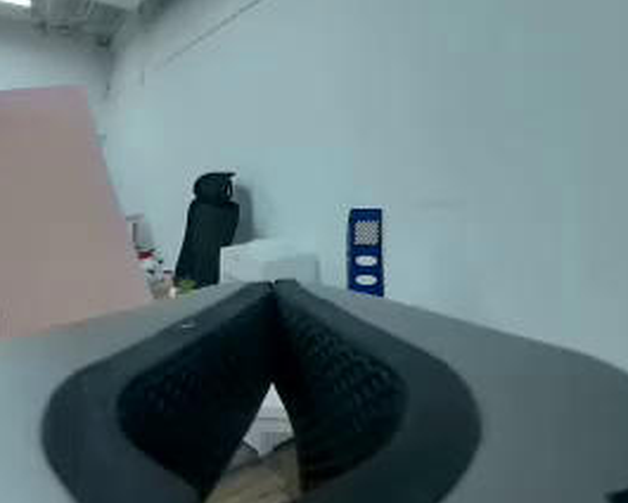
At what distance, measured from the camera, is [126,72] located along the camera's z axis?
12.320 feet

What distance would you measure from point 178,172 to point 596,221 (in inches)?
100.19

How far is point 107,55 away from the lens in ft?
14.47

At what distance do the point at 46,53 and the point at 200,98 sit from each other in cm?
371.9

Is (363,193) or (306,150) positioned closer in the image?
(363,193)

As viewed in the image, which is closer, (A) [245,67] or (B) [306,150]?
(B) [306,150]

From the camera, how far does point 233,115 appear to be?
1.95 metres

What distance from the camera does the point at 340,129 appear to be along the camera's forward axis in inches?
54.28

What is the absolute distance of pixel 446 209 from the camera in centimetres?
112.2

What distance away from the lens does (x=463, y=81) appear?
0.99m

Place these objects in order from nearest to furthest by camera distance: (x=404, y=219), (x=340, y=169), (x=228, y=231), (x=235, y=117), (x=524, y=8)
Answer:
1. (x=524, y=8)
2. (x=404, y=219)
3. (x=340, y=169)
4. (x=228, y=231)
5. (x=235, y=117)

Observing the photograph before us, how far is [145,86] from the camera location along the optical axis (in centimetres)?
316.1

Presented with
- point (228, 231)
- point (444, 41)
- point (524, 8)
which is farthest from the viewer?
point (228, 231)

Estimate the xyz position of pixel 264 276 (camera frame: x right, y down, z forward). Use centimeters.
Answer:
(-18.3, 9.6, 138.8)

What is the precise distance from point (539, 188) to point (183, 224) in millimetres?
2303

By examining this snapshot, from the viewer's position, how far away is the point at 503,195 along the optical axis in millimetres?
985

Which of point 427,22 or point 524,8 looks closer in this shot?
point 524,8

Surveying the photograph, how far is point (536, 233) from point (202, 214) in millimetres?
1580

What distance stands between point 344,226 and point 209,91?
4.680 ft

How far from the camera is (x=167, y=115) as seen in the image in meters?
2.74

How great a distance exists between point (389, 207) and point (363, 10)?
0.77m

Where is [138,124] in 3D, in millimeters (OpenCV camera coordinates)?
(-1869, -1238, 3356)

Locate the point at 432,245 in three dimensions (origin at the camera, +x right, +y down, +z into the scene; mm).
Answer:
(380, -7, 1182)
